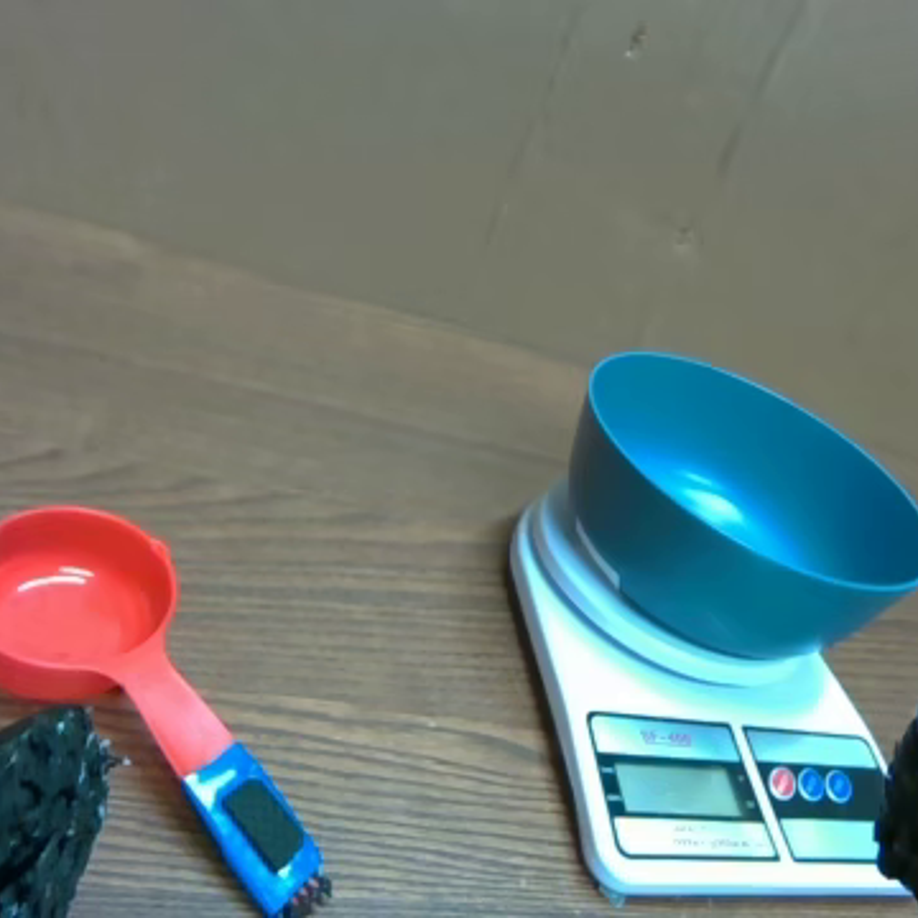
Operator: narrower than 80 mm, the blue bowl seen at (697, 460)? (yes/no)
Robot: No.
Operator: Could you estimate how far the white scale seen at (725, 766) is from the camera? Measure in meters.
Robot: About 0.322 m.
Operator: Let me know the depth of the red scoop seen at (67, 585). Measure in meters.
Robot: About 0.283 m.
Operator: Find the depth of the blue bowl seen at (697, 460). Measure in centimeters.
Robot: About 44.8 cm.
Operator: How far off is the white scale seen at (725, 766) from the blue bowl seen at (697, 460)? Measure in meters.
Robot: About 0.174 m.
